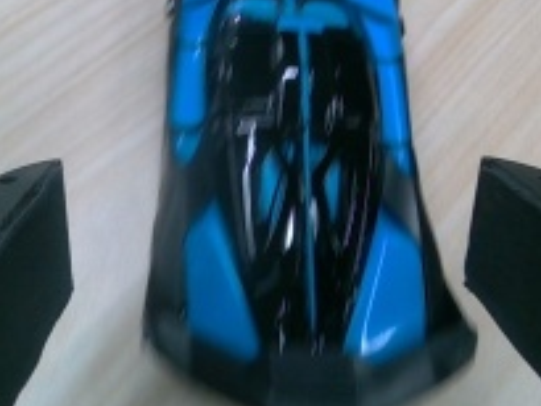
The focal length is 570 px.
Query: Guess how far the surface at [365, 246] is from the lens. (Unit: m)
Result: 0.130
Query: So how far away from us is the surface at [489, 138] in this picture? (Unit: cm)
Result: 18.3
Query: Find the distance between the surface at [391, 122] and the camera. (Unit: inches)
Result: 5.7
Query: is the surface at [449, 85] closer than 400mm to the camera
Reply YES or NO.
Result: YES.
